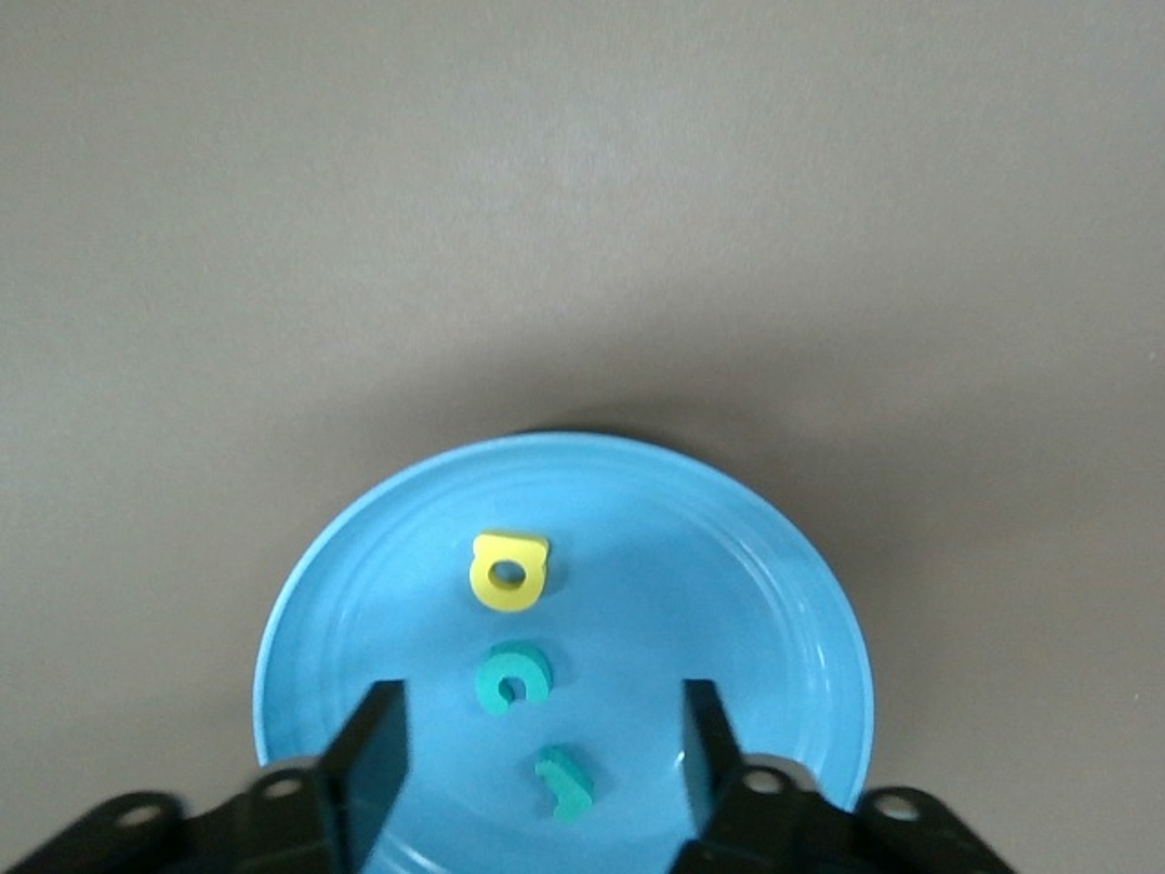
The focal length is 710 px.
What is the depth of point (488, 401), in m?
0.23
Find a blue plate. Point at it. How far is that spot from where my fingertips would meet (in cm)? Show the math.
Where the fingertips would meet: at (543, 711), depth ≈ 16.4 cm
Blue plate: at (678, 578), depth ≈ 23.1 cm
Ahead = object depth - fingertip depth = 23.1 - 16.4 = 6.7 cm
Right of the fingertips ≈ 4.0 cm
Down from the fingertips ≈ -1.9 cm
Straight-line distance = √(ahead² + right² + down²) = √(6.7² + 4.0² + (-1.9)²) = 8.0 cm
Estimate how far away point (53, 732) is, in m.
0.25
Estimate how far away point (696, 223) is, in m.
0.21
